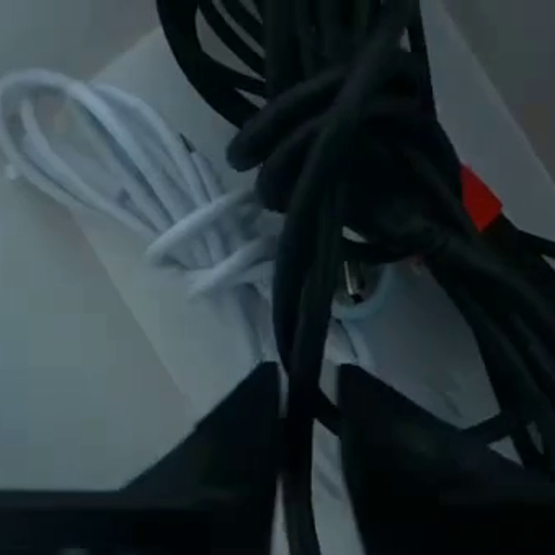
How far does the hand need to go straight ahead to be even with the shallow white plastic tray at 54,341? 3 cm
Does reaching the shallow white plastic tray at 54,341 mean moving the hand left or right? left
